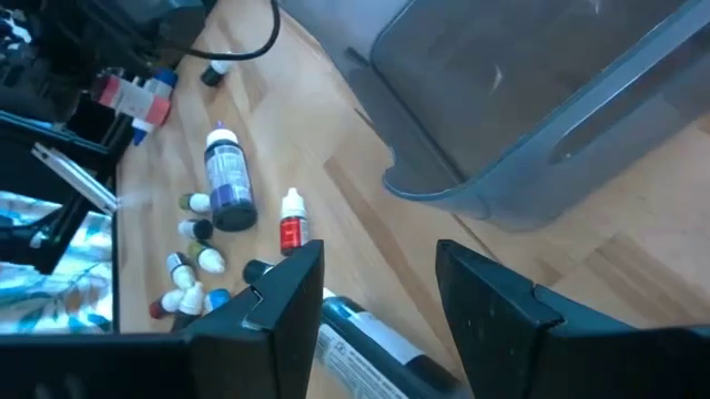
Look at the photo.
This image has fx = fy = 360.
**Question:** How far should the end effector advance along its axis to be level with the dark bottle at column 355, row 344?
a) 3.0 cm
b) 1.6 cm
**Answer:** a)

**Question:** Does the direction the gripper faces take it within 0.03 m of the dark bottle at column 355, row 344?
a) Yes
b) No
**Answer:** b)

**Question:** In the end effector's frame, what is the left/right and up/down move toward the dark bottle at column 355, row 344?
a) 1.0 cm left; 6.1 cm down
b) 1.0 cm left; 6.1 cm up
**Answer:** a)

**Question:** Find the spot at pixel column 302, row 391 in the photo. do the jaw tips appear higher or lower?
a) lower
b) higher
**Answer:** b)

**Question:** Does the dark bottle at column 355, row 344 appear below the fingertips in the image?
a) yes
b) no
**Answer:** a)

